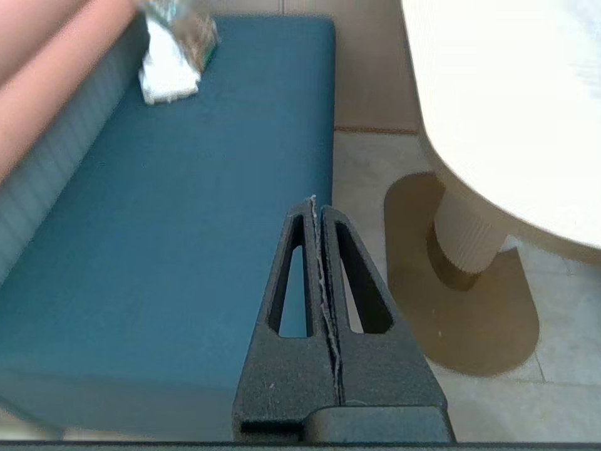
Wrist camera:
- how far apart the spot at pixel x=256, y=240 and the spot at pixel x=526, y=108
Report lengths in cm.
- roughly 41.6 centimetres
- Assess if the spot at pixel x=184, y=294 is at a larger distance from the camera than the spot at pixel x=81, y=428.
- no
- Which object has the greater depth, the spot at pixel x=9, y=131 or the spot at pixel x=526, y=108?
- the spot at pixel x=9, y=131
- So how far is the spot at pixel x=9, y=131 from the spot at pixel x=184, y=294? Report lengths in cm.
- roughly 34.3 centimetres
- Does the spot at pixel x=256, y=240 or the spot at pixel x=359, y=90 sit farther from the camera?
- the spot at pixel x=359, y=90
